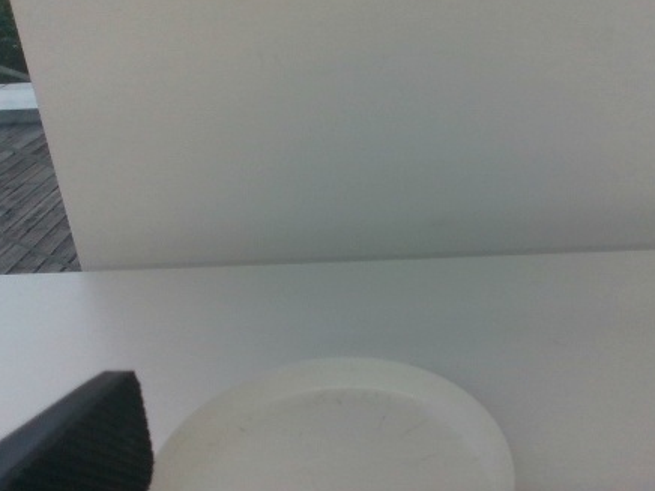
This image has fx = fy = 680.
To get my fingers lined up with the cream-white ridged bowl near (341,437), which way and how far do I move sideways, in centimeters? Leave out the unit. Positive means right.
-2.9
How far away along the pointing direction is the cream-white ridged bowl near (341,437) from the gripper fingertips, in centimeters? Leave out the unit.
21.7
